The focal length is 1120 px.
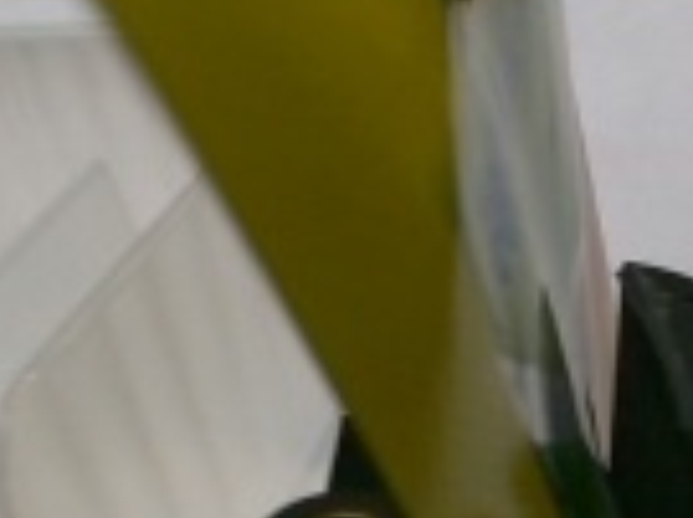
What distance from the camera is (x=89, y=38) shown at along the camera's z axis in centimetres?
27.0

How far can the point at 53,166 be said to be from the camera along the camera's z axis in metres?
0.29

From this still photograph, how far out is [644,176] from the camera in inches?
12.95

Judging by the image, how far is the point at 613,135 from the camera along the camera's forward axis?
0.35 meters

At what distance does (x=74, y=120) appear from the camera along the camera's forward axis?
284 millimetres

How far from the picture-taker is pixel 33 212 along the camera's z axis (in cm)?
30.1

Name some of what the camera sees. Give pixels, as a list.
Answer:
- yellow pouch (408, 217)

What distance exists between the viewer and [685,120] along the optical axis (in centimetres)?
35.1

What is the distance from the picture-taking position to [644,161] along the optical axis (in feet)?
1.10
